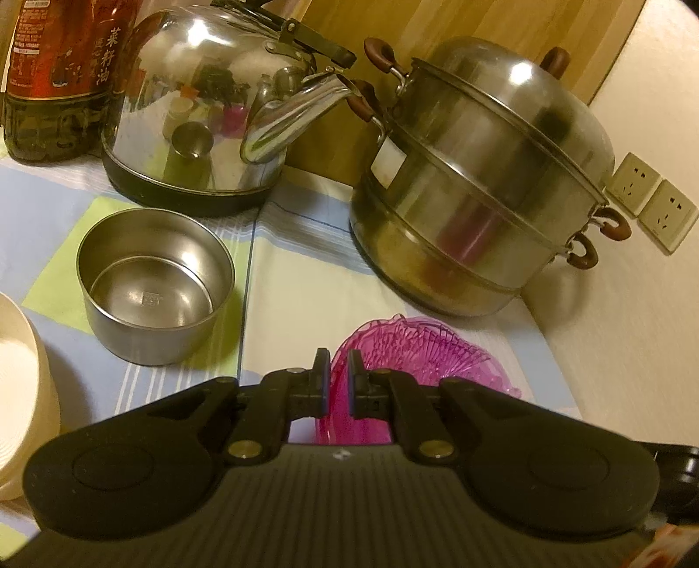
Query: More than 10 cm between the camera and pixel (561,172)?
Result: Yep
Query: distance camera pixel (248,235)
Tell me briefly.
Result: The estimated depth of pixel (248,235) from the camera is 32.3 cm.
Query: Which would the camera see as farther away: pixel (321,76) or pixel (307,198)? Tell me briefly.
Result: In this photo, of pixel (321,76) and pixel (307,198), the more distant one is pixel (307,198).
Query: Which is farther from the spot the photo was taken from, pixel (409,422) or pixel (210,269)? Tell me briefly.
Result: Of the two, pixel (409,422) and pixel (210,269), the farther is pixel (210,269).
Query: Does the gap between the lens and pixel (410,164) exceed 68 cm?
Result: Nope
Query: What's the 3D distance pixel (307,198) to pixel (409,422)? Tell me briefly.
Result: Between pixel (307,198) and pixel (409,422), the distance is 38.6 cm.
